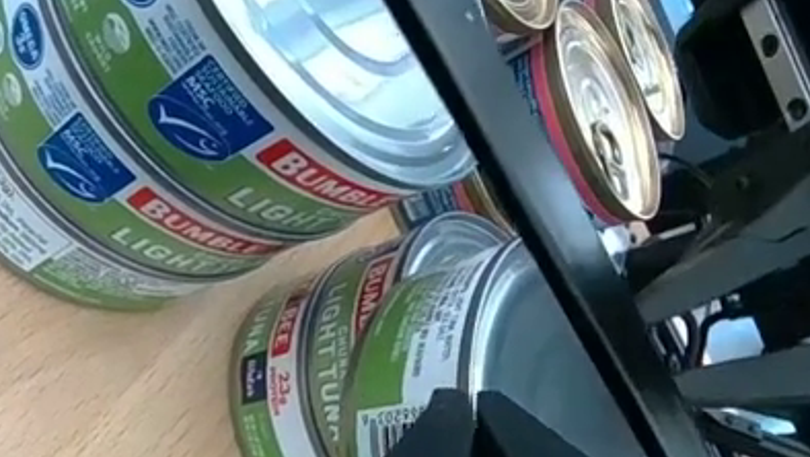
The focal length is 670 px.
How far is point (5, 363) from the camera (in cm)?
14.6
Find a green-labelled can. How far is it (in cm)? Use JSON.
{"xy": [58, 136], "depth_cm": 11.5}
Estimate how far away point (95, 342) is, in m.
0.163
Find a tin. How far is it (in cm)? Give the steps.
Position in the image: (584, 95)
Endpoints: (550, 31), (644, 219)
Size in pixels = sqrt((644 - 550)^2 + (219 - 31)^2) = 210 px
Physical size ≈ 8.0 cm
Depth = focal length * physical size / size in pixels = 670 * 8.0 / 210 = 25.5 cm
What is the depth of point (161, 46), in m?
0.097
